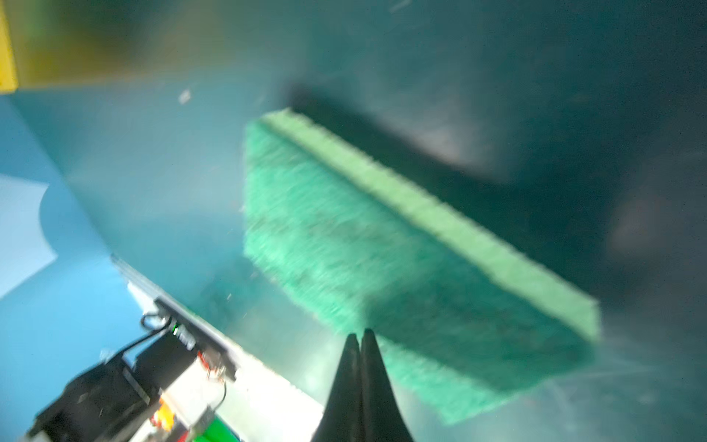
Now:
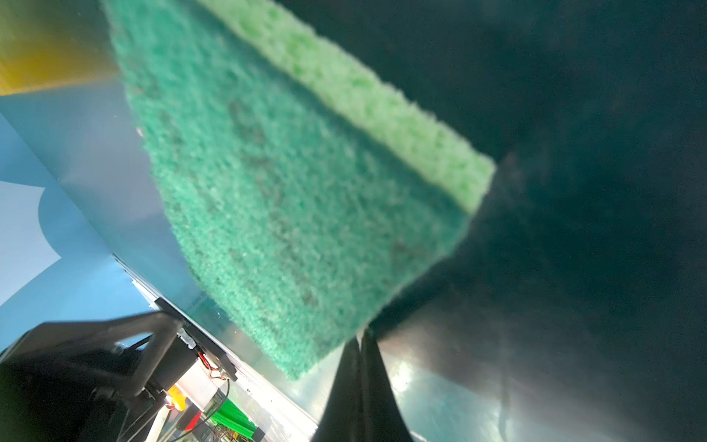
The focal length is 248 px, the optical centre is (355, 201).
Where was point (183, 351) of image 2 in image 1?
[182, 350]
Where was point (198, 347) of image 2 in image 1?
[198, 346]
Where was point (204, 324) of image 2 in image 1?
[208, 316]
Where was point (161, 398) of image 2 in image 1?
[157, 398]
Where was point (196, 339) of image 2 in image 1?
[197, 336]
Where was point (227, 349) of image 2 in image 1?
[231, 343]
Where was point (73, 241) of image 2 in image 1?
[71, 241]
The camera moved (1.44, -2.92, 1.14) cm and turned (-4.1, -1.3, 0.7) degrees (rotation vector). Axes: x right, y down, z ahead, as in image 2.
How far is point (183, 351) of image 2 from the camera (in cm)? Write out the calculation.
Match in image 1: (182, 350)
Lens distortion: small, but non-square pixels can throw off triangulation
Depth by eye ≈ 37.4 cm
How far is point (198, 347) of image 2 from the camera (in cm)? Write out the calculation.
Match in image 1: (198, 346)
Lens distortion: small, but non-square pixels can throw off triangulation
Depth by eye ≈ 37.9 cm
